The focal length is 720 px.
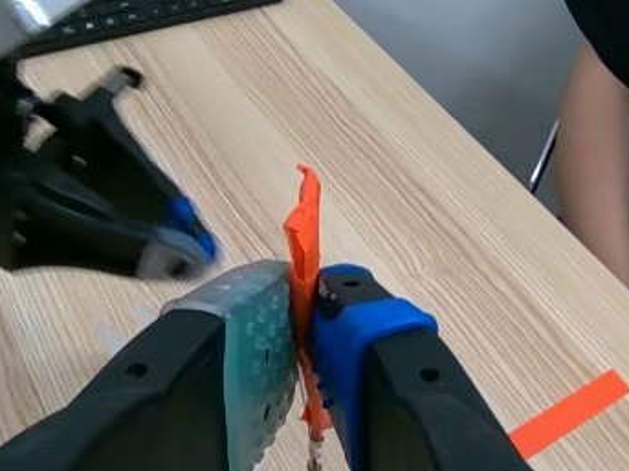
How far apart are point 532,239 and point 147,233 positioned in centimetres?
35.9

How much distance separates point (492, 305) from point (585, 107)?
28.4 cm

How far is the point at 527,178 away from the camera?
1.055 metres

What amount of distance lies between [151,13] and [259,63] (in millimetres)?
117

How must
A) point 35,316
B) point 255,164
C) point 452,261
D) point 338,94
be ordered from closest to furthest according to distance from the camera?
point 35,316 < point 452,261 < point 255,164 < point 338,94

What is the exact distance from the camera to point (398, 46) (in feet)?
3.084

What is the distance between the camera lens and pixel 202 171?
59.5cm

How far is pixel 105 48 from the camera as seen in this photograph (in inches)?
27.26

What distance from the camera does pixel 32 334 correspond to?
1.600 ft

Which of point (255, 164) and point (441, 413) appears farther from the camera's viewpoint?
point (255, 164)

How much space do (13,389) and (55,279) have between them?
8.8 centimetres

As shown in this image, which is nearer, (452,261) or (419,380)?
(419,380)

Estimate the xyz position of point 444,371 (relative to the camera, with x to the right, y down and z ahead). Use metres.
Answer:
(0.017, 0.018, 0.091)

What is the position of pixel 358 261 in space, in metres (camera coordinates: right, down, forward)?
(0.034, 0.020, 0.542)

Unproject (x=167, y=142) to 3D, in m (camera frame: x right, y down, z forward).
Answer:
(-0.121, -0.077, 0.616)

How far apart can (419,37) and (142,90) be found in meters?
0.413

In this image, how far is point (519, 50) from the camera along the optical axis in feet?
2.978

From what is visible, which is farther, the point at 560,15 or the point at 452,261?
the point at 560,15

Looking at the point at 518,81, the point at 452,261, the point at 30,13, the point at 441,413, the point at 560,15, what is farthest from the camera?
the point at 518,81

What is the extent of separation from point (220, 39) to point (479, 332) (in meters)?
0.392

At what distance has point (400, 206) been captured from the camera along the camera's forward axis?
0.581 meters

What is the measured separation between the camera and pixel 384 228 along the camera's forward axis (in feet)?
1.853

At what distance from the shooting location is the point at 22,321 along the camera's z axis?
1.621 feet
